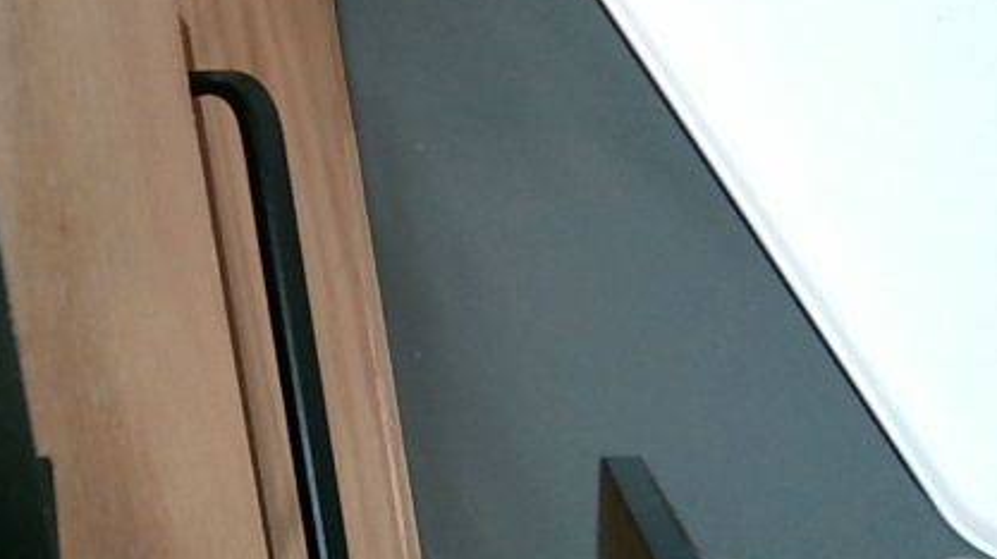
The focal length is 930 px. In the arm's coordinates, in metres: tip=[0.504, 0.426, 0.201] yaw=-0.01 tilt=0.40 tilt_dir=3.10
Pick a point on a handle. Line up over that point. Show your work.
Handle: at (249, 99)
Where the gripper would land: (573, 231)
Gap right in the image ≈ -0.065 m
Gap up in the image ≈ 0.058 m
Image right, in the arm's axes = (cos(yaw), sin(yaw)) = (cos(-0.01), sin(-0.01)) = (1.000, -0.010)
Image up, in the arm's axes = (-sin(yaw), cos(yaw)) = (0.010, 1.000)
Move = gap right * image right + gap up * image up = -0.065 * (1.000, -0.010) + 0.058 * (0.010, 1.000) = (-0.064, 0.059) m
Goal = tip + move = (0.504, 0.426) + (-0.064, 0.059) = (0.440, 0.485) m
Length of the move = sqrt((-0.064)^2 + 0.059^2) = 0.087 m
Lined up before the move (within 0.02 m)? 0.087 >= 0.02, so no
